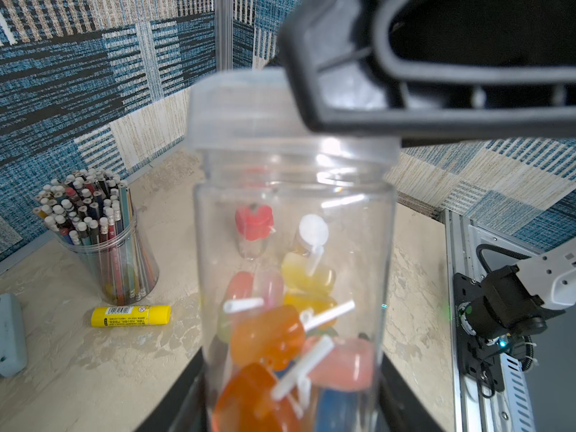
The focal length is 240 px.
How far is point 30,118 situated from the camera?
0.369 meters

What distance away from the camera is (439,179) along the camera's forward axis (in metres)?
0.625

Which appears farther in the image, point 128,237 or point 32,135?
point 32,135

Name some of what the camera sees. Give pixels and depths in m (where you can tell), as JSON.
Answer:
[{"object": "clear jar", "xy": [296, 238]}, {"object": "candies", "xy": [268, 336]}, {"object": "yellow glue stick", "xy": [131, 315], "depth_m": 0.346}]

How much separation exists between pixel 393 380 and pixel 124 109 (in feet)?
2.007

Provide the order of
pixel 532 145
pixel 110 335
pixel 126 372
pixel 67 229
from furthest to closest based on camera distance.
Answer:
pixel 532 145 → pixel 110 335 → pixel 126 372 → pixel 67 229

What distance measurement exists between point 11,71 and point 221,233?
1.591 ft

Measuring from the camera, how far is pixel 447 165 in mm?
593

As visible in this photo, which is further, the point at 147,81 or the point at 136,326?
the point at 147,81

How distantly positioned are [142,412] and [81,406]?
0.228 feet

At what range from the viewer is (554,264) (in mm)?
319

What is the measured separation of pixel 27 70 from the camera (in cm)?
34.4

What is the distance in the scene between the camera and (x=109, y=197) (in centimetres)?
28.0

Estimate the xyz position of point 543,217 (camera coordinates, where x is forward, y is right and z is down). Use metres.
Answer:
(0.570, 0.616, 0.002)

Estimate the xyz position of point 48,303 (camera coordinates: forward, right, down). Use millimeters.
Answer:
(360, -345, 118)

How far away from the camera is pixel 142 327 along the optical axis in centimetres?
36.1

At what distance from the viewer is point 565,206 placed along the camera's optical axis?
0.537 metres

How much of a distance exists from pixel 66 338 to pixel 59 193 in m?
0.206
